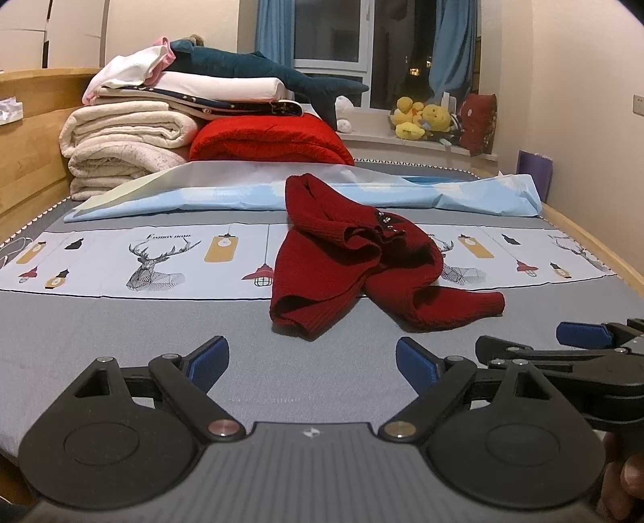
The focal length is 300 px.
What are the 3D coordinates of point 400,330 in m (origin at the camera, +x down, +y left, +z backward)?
(0.096, -0.132, -0.437)

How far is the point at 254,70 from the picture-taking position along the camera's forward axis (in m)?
0.993

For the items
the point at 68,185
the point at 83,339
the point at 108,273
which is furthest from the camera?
the point at 68,185

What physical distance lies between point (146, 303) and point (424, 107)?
5.672 feet

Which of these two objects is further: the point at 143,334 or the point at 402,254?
the point at 402,254

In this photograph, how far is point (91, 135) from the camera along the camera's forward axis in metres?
0.871

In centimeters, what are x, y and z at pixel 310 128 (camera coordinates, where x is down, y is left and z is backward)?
(-48.5, 1.2, -96.4)

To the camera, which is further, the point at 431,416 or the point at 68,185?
the point at 68,185

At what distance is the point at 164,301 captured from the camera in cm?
47.2

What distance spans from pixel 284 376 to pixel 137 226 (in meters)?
0.660

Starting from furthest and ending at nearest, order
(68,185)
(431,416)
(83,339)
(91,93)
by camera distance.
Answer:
(68,185) → (91,93) → (83,339) → (431,416)

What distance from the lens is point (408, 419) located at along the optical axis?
0.204 feet

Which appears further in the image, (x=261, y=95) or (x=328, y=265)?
(x=261, y=95)

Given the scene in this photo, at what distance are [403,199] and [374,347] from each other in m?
0.645

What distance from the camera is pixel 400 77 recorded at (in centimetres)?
200.6

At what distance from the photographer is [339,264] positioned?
54.0 centimetres

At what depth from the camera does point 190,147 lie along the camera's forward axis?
100.1 cm

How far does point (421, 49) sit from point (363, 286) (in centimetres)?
236.2

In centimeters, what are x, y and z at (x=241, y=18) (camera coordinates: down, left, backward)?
(-133.6, 38.9, -115.0)

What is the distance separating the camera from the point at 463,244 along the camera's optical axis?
27.92 inches

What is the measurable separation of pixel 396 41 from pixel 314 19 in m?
0.671

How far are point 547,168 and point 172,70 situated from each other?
1901 mm

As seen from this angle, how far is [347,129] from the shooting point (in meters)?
1.462
